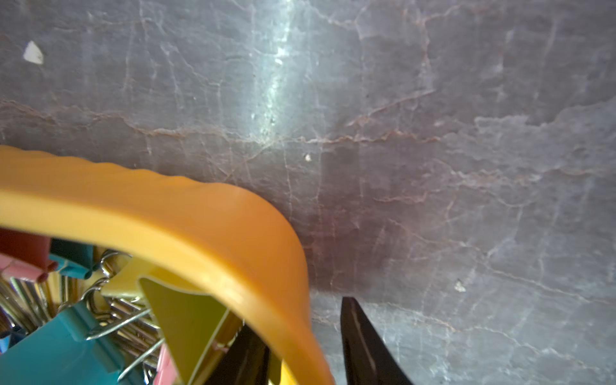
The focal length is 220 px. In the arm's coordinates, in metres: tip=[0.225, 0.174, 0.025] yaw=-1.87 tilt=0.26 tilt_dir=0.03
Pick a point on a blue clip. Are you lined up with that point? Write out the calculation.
Blue clip: pixel (73, 255)
Where the gripper would land: (308, 287)
Gap right in the image ≈ -0.109 m
Gap up in the image ≈ 0.019 m
Image right, in the arm's axes = (cos(yaw), sin(yaw)) = (cos(-1.87), sin(-1.87)) = (-0.295, -0.956)
Image up, in the arm's axes = (-sin(yaw), cos(yaw)) = (0.956, -0.295)
Move = gap right × image right + gap up × image up = -0.109 × (-0.295, -0.956) + 0.019 × (0.956, -0.295) = (0.050, 0.099) m
New position = tip + move = (0.225, 0.174) + (0.050, 0.099) = (0.275, 0.273) m
Length of the move = √(0.050² + 0.099²) = 0.111 m
Lined up (within 0.02 m)? 0.111 ≥ 0.02, so no
